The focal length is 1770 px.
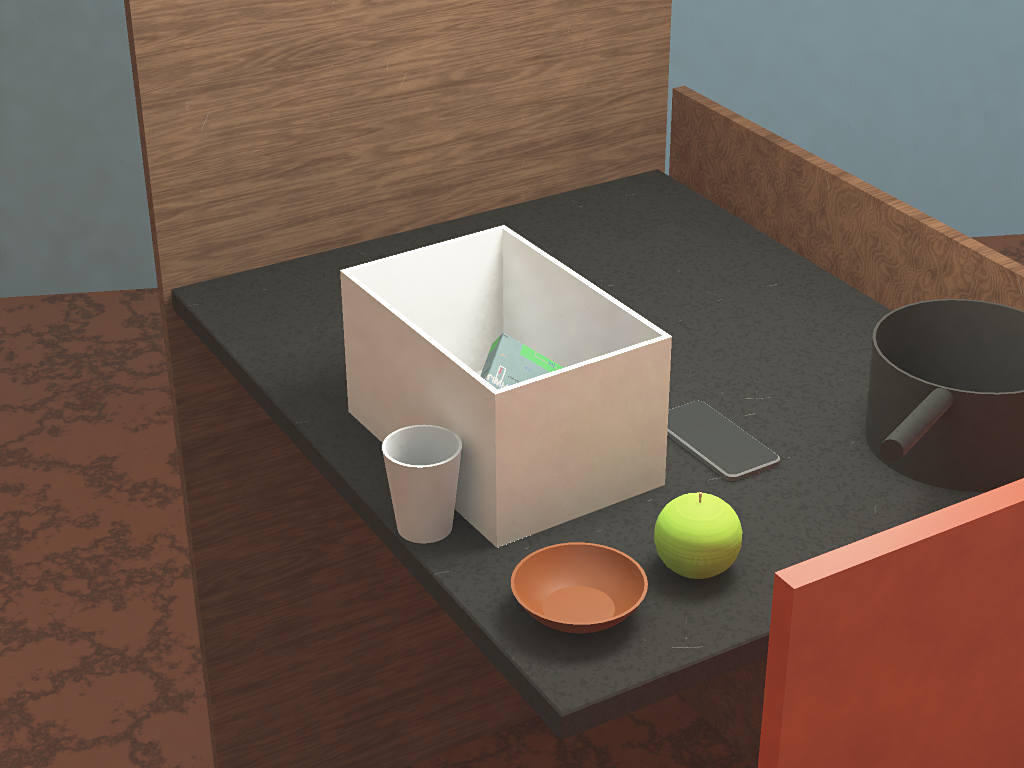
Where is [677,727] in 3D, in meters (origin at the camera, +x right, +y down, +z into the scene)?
(0.263, 0.546, 2.821)

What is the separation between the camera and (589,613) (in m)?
1.597

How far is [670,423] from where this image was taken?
1.872m

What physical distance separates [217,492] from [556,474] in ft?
2.532

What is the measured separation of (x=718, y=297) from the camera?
2138 mm

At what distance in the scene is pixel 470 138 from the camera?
2.292m

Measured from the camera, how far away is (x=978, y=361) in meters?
1.909

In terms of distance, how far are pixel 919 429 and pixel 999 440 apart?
0.155 metres

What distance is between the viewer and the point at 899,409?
5.806 ft

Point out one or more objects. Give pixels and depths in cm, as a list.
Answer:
- cup [423,480]: 165.2 cm
- phone [718,442]: 183.9 cm

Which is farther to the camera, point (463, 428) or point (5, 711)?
point (5, 711)

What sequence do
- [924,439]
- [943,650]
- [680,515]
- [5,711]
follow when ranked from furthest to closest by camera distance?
[5,711] → [924,439] → [680,515] → [943,650]

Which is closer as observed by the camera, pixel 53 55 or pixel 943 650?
pixel 943 650

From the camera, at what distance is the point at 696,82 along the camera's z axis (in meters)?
4.075

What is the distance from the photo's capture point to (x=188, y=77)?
205.4 cm

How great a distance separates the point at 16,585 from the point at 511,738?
0.971m

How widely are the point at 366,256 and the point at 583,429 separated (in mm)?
640

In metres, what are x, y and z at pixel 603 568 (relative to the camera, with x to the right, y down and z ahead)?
(0.084, 0.170, 1.634)
